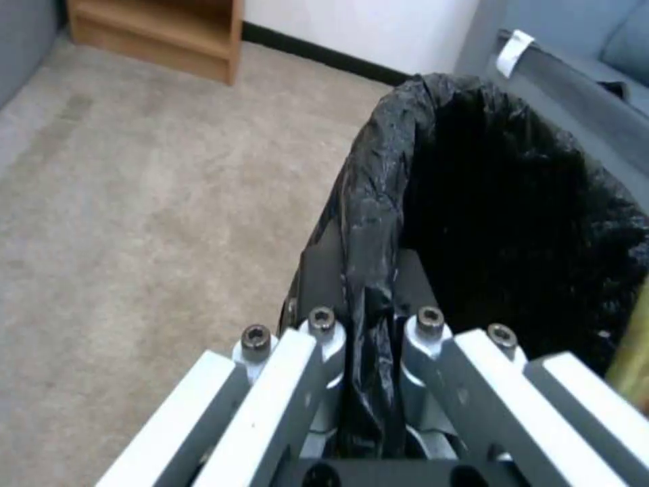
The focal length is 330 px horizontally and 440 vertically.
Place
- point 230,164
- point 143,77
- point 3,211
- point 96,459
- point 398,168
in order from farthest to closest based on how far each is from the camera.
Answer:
point 143,77
point 230,164
point 3,211
point 96,459
point 398,168

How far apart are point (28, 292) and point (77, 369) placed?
0.118 m

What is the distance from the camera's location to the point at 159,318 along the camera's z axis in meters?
0.454

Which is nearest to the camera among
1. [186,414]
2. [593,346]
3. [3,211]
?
[186,414]

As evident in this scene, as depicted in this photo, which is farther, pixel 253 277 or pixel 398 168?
pixel 253 277

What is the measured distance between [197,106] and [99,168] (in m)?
0.286

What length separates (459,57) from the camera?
4.192ft

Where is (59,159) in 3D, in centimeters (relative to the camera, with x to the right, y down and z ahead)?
(-47.2, -11.0, 57.9)

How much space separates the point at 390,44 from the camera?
1.238 m

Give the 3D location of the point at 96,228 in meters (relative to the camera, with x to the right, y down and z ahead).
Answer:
(-0.359, -0.016, 0.513)

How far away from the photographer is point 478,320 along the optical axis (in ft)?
0.761

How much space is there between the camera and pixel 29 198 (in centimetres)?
51.2

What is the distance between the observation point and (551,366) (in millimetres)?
73

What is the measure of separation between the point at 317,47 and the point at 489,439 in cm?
127.7

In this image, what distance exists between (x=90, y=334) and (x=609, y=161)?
0.940 metres

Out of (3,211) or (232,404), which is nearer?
(232,404)

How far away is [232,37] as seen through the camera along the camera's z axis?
34.57 inches

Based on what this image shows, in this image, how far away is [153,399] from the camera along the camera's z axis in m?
0.390

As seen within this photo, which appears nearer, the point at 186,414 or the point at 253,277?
the point at 186,414

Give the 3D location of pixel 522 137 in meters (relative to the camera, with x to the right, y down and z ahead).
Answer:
(0.108, -0.043, 0.178)

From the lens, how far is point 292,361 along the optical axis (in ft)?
0.246

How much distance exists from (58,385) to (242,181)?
1.330 feet

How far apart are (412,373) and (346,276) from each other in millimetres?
28
